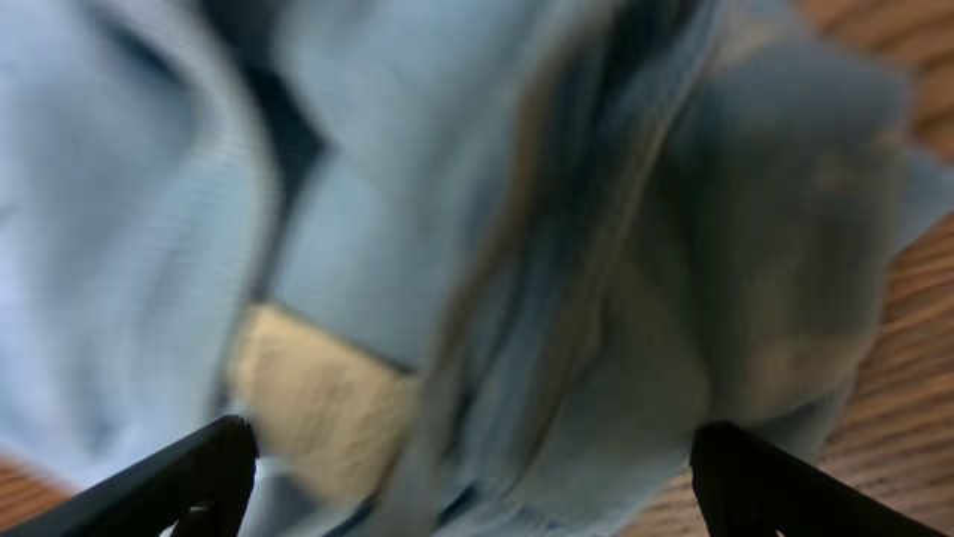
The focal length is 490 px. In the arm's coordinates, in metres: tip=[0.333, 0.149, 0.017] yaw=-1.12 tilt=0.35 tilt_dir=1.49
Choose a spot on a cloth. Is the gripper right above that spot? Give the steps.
Cloth: at (693, 134)
Spot straight below the gripper: (478, 431)
Offset right in the image ≈ 0.036 m
Offset up in the image ≈ 0.058 m
Image right, in the arm's axes = (cos(yaw), sin(yaw)) = (cos(-1.12), sin(-1.12)) = (0.436, -0.900)
Image up, in the arm's axes = (-sin(yaw), cos(yaw)) = (0.900, 0.436)
Move = offset right * image right + offset up * image up = 0.036 * (0.436, -0.900) + 0.058 * (0.900, 0.436) = (0.068, -0.007) m
Target = tip + move = (0.333, 0.149) + (0.068, -0.007) = (0.401, 0.142) m
Distance to move = sqrt(0.068^2 + (-0.007)^2) = 0.068 m
Lined up (within 0.02 m)? 0.068 >= 0.02, so no
